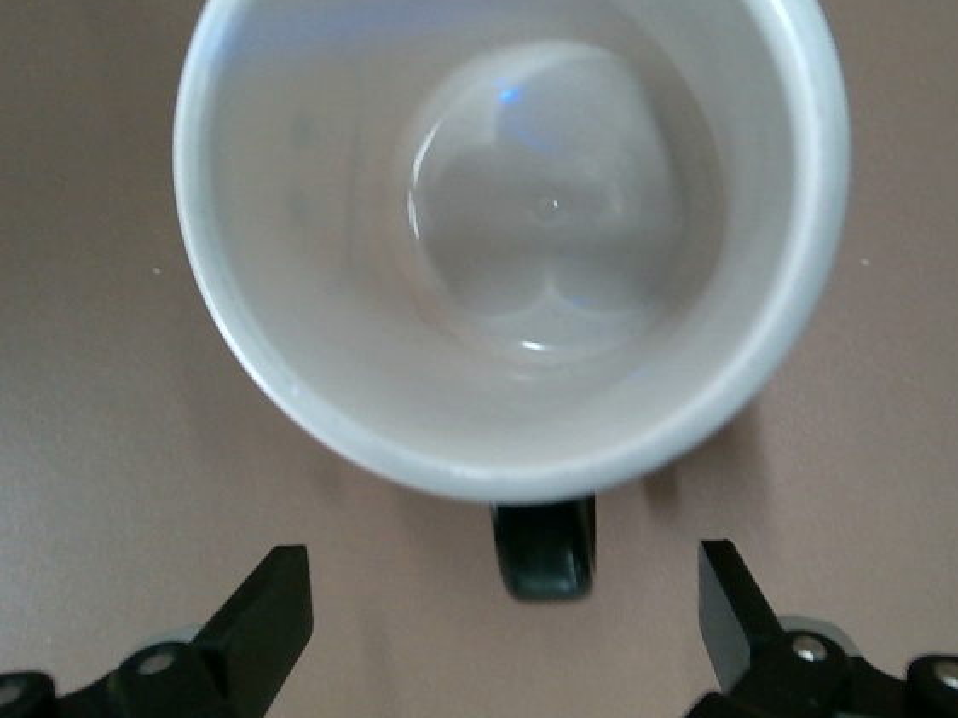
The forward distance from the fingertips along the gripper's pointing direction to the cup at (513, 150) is 0.022 metres.
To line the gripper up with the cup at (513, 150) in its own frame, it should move 0.002 metres right and 0.100 metres up.
